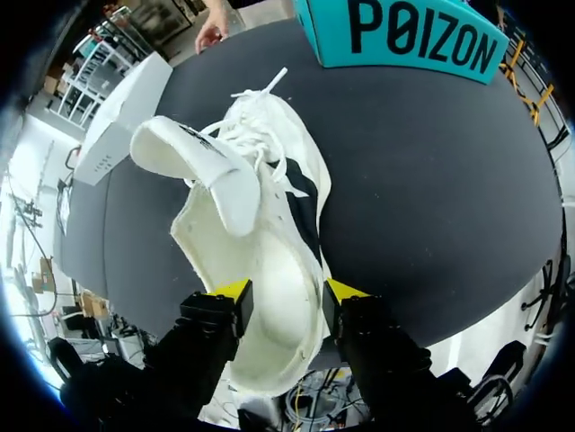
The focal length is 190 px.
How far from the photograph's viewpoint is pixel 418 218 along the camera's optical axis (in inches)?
6.75

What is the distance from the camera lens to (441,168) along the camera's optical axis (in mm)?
172

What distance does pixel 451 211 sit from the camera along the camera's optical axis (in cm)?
16.1

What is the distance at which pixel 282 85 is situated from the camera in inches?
9.71

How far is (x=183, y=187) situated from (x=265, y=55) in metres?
0.294

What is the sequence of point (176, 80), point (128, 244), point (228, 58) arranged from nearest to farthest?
point (128, 244)
point (228, 58)
point (176, 80)

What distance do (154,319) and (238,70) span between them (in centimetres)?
48.4

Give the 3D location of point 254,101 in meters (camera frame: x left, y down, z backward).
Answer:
(0.035, -0.114, -0.169)

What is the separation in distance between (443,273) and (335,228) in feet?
0.461

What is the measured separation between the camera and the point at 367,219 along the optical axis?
186 mm

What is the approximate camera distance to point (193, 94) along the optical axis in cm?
30.3

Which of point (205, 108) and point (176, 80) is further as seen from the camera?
point (176, 80)

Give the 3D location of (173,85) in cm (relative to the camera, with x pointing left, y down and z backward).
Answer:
(29.8, -32.7, -34.4)

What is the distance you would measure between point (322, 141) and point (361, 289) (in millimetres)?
171

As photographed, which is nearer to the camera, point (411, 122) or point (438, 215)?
point (438, 215)

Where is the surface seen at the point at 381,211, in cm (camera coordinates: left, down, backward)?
(-9.7, 0.0, -18.4)

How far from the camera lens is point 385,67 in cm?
21.3

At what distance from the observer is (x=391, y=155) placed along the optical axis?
0.626 feet

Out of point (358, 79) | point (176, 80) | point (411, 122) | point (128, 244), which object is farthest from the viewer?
point (176, 80)

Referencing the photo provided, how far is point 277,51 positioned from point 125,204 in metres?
0.446

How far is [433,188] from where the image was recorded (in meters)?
0.172

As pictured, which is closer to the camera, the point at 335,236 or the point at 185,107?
the point at 335,236

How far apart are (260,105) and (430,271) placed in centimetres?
25.0
